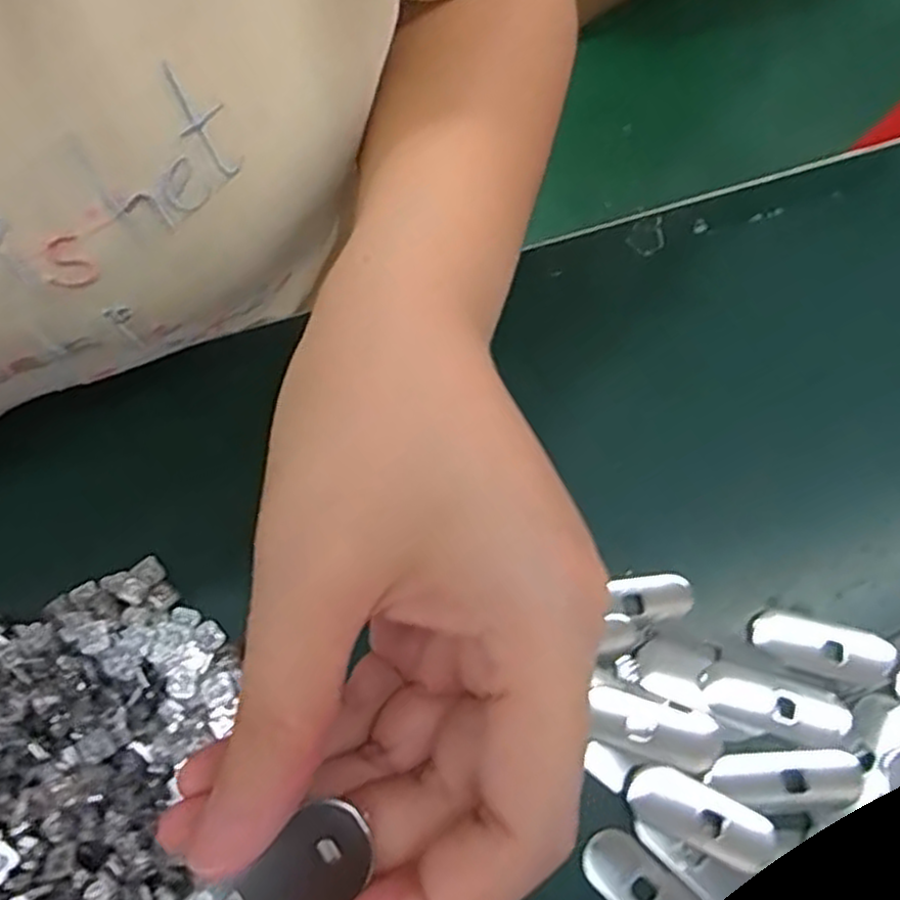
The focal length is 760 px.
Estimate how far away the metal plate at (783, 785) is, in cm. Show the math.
Endpoints: (703, 782), (863, 774)
True size ~ 5.5 cm
Size in the image = sqrt((863 - 703)**2 + (782 - 774)**2) = 160 px
Distance from the camera = focal length * true size / size in the image = 760 * 5.5 / 160 = 26.1 cm
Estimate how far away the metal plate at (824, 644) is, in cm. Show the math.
Endpoints: (749, 630), (896, 667)
True size ~ 5.5 cm
Size in the image = sqrt((896 - 749)**2 + (667 - 630)**2) = 152 px
Distance from the camera = focal length * true size / size in the image = 760 * 5.5 / 152 = 27.5 cm
